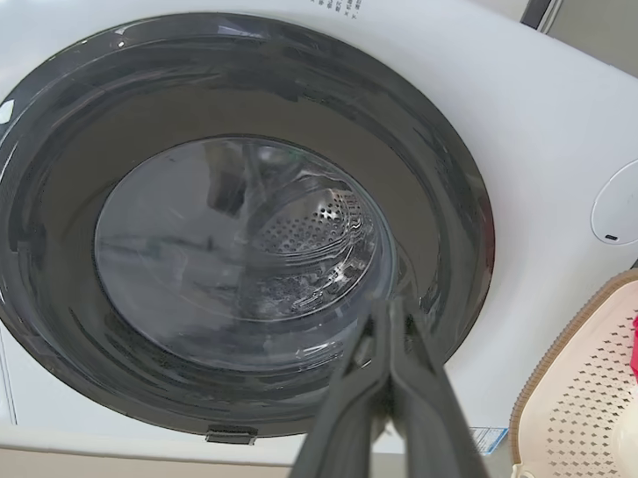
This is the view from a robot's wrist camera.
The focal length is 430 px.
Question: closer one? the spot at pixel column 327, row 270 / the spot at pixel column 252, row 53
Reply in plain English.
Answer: The spot at pixel column 252, row 53 is nearer the lens.

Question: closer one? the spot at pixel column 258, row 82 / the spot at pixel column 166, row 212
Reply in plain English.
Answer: The spot at pixel column 258, row 82 is nearer the lens.

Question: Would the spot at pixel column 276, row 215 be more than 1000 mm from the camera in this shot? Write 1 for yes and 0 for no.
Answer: 0

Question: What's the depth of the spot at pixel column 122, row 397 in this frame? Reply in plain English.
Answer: Looks like 526 mm.

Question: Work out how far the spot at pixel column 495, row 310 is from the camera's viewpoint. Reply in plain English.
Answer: Its depth is about 488 mm.

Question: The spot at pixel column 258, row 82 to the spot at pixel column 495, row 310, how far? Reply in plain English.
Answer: About 351 mm apart.

